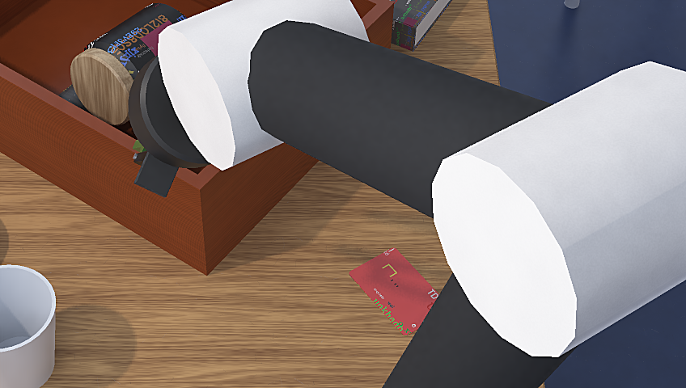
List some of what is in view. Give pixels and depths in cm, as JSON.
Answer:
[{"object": "card", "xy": [396, 289], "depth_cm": 112.4}]

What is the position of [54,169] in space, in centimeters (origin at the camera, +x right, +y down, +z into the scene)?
(-27.4, -2.3, 117.3)

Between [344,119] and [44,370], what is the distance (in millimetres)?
544

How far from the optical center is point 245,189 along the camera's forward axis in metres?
1.113

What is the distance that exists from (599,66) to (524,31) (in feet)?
0.513

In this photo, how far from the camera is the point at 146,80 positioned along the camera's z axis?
0.817 metres

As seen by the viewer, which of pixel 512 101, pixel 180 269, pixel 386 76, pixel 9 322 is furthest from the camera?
pixel 180 269

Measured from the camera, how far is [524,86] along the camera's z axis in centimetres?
221.6

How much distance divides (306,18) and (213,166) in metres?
0.391

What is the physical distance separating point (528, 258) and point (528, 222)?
1.7 cm

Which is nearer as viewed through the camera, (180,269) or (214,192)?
(214,192)

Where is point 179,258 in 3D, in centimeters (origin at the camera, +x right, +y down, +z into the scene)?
(-15.0, 5.9, 113.7)

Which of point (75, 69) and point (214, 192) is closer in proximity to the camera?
point (214, 192)

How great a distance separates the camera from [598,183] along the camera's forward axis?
446 mm

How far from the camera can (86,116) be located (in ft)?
3.572

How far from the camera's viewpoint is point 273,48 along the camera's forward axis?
25.72 inches

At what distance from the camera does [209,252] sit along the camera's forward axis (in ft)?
3.644

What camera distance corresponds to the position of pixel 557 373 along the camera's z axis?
1819mm
